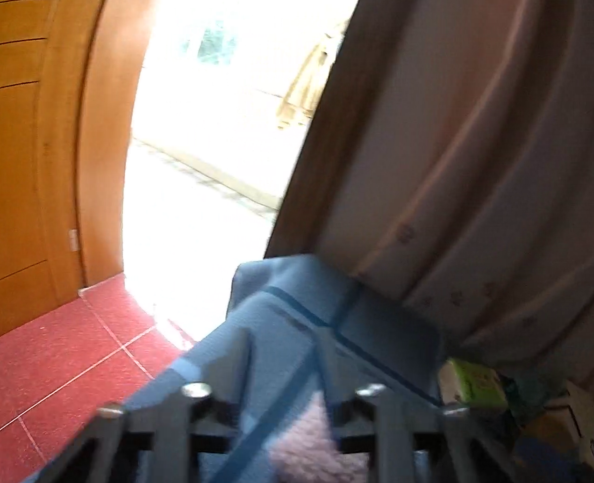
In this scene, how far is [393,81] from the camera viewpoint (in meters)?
0.233

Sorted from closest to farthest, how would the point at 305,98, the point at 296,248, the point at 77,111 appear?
the point at 296,248 < the point at 77,111 < the point at 305,98

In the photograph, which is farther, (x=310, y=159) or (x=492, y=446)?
(x=310, y=159)

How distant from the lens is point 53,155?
0.574m

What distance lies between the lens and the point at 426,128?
228 mm

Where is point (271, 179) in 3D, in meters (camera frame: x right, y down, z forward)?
(-0.173, -0.432, 1.967)

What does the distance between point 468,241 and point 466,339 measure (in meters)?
0.108

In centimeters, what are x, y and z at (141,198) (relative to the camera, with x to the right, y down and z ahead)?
(-95.5, -28.2, 157.2)

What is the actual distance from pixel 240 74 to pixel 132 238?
1390 mm

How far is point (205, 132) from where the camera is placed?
2.082 metres

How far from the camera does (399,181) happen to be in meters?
0.256

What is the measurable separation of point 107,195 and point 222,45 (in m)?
1.669

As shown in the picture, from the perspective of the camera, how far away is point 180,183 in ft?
6.212

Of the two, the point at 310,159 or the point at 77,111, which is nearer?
the point at 310,159

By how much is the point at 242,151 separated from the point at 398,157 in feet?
6.254

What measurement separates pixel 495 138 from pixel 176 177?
210.6 cm

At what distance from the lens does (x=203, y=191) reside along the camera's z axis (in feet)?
6.268

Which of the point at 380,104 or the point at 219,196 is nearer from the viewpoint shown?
the point at 380,104

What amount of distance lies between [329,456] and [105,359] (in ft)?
3.020

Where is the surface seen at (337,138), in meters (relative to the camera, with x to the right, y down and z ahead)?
(0.041, -0.105, 0.276)

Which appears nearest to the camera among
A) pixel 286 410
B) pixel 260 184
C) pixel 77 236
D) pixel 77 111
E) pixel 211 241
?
pixel 286 410

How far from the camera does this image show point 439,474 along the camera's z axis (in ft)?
0.156

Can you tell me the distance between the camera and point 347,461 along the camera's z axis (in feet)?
0.398
